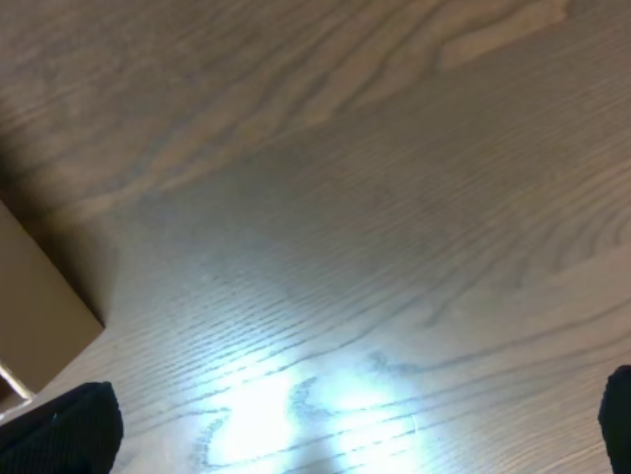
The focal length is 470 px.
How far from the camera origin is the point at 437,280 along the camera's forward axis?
364mm

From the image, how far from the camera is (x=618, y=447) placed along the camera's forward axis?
0.072 meters

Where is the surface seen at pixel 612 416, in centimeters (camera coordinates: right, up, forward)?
(4.9, -3.0, 7.4)

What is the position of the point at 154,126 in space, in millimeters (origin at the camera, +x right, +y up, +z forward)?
(-113, 78, 340)

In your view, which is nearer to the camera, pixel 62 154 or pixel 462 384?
pixel 62 154

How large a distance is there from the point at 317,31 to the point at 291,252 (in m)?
0.159

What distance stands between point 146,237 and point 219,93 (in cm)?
11.7

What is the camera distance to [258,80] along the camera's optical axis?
13.18 inches

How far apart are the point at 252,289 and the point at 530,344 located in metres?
0.232

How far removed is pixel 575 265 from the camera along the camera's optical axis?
1.195ft

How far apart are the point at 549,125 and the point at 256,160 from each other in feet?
0.722

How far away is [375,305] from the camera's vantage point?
0.367 meters

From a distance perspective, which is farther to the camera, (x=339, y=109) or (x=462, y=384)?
(x=462, y=384)

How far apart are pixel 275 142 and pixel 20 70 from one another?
17.7 cm

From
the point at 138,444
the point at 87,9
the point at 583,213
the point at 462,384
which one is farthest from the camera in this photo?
the point at 462,384

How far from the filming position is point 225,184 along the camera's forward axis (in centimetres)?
34.8

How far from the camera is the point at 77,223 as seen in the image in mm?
352

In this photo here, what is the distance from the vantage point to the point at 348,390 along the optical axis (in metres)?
0.381

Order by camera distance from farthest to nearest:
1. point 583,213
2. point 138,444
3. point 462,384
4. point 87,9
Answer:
point 462,384 > point 583,213 > point 87,9 > point 138,444

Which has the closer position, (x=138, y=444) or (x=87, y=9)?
(x=138, y=444)

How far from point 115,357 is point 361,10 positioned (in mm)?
316

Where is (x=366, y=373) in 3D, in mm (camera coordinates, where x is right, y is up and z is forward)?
(42, -111, 379)

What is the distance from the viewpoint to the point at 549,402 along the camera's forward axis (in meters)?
0.387
